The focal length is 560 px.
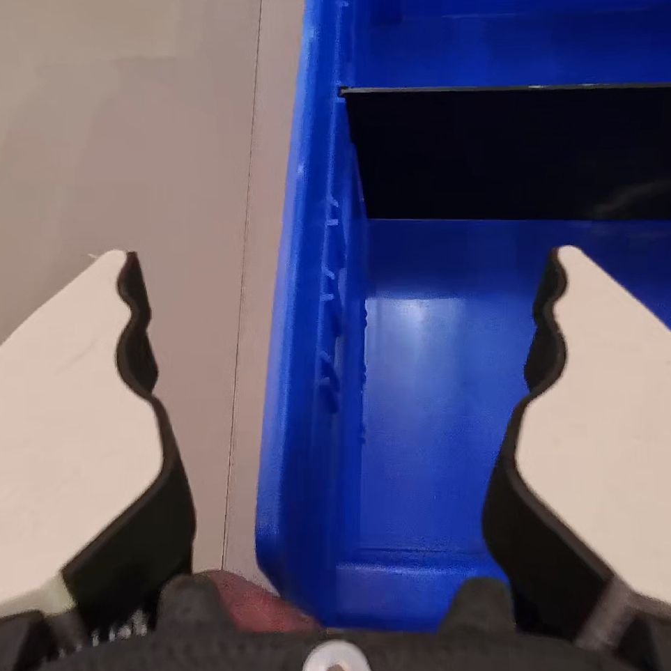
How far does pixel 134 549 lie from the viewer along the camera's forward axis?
7.0 centimetres

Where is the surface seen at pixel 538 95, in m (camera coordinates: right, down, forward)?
(0.064, -0.076, 0.169)

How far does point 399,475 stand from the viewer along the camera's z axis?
0.668ft

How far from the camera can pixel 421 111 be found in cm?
17.8

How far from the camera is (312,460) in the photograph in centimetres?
13.1

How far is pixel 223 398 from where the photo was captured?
224mm

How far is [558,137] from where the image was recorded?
7.37 inches

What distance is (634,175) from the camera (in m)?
0.205

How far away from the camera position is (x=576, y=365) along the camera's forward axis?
89 millimetres

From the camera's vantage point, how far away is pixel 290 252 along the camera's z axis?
0.412 feet
